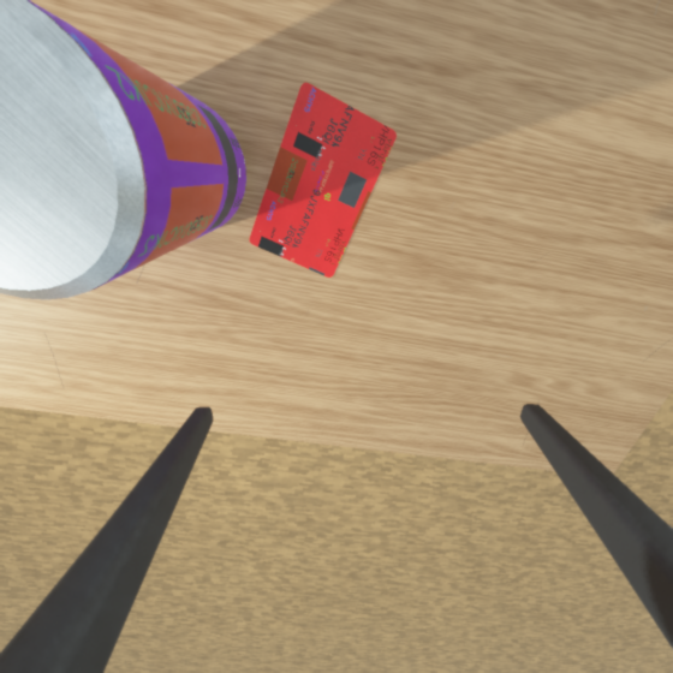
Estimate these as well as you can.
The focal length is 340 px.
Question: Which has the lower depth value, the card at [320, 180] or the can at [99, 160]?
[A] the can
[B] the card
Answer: A

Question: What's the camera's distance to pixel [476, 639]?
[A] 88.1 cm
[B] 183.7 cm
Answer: B

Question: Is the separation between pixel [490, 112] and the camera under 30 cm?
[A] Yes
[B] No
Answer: A

